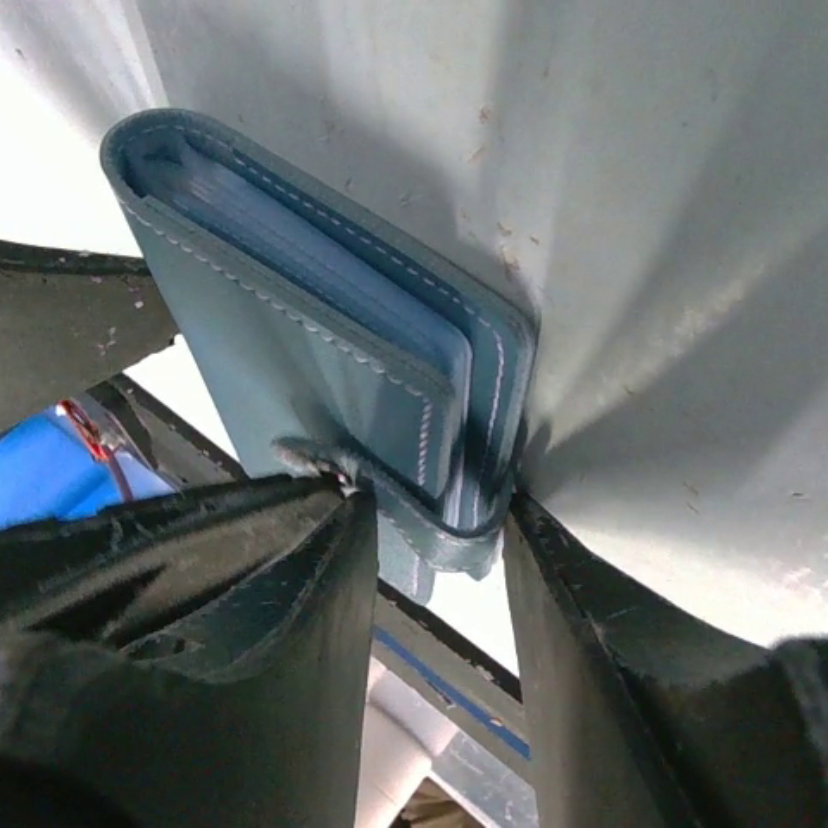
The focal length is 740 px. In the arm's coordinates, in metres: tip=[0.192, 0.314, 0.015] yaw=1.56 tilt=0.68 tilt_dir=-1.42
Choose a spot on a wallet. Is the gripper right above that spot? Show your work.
Wallet: at (361, 349)
Spot straight below the gripper: (443, 502)
Offset right in the picture ~ -0.007 m
Offset up in the picture ~ 0.053 m
Picture right, in the arm's axes = (cos(yaw), sin(yaw)) = (cos(1.56), sin(1.56)) = (0.011, 1.000)
Picture up, in the arm's axes = (-sin(yaw), cos(yaw)) = (-1.000, 0.011)
Move = offset right * picture right + offset up * picture up = -0.007 * (0.011, 1.000) + 0.053 * (-1.000, 0.011) = (-0.053, -0.006) m
Goal = tip + move = (0.192, 0.314) + (-0.053, -0.006) = (0.139, 0.308) m
Length of the move = sqrt((-0.053)**2 + (-0.006)**2) = 0.053 m
Lined up (within 0.02 m)? 0.053 >= 0.02, so no
